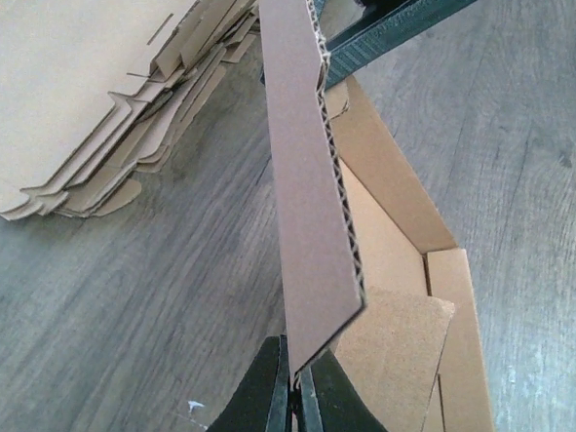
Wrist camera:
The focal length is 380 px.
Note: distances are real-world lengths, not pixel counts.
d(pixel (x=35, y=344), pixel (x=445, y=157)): 38.6 cm
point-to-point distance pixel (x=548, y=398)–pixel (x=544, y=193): 16.5 cm
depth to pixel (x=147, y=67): 40.0 cm
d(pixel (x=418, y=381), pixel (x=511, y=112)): 37.0 cm
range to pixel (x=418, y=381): 8.2 cm
